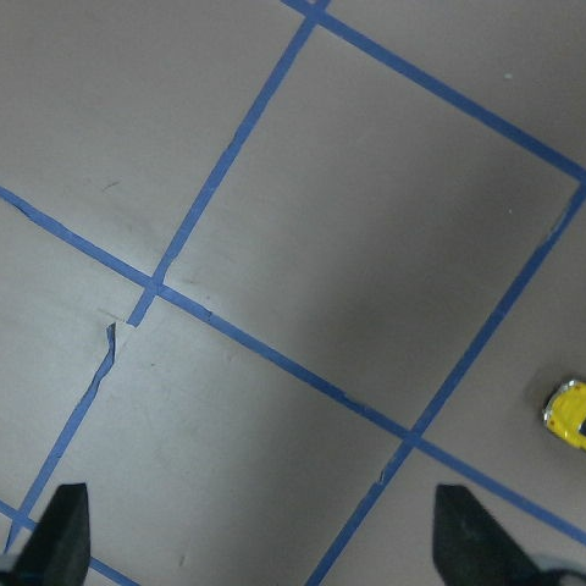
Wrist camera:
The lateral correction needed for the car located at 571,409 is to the right.
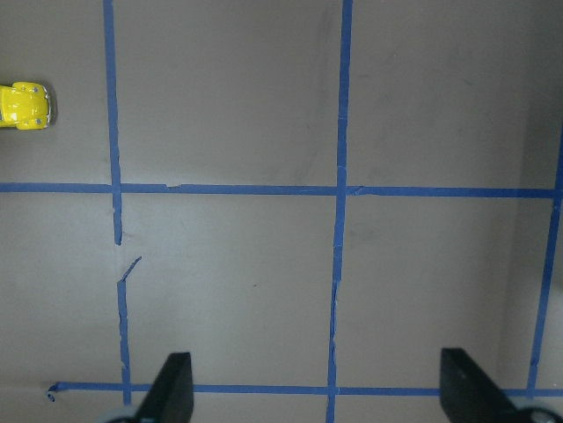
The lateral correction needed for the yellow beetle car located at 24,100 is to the left.
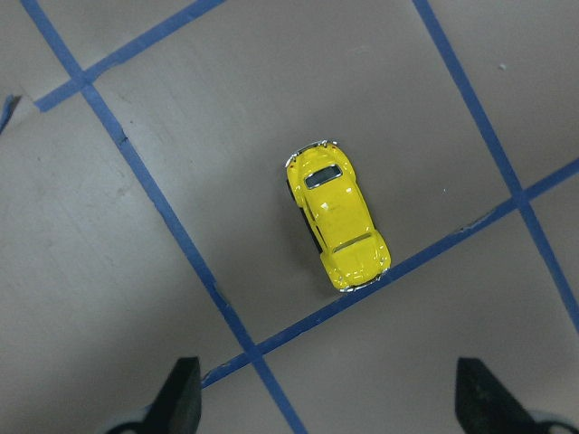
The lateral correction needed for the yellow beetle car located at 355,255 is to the right.
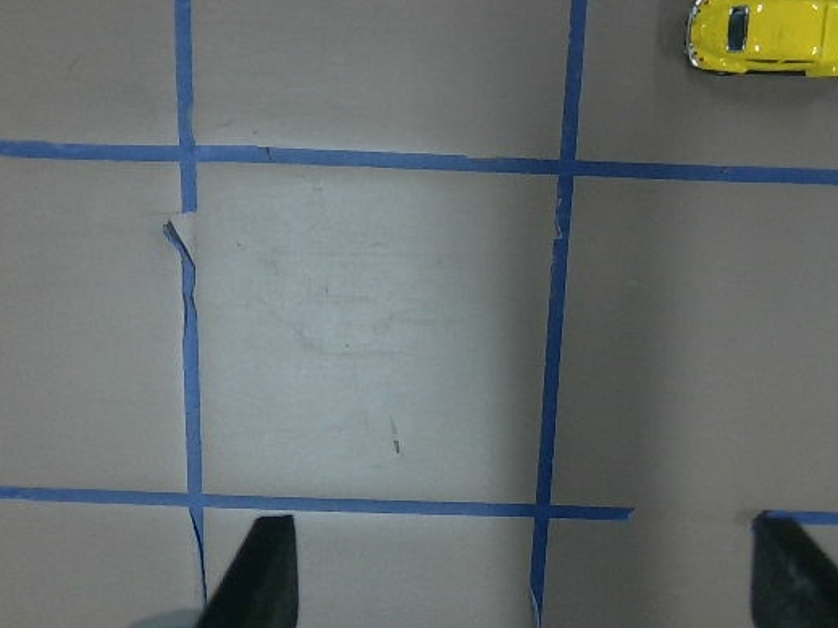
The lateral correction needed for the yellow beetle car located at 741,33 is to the right.
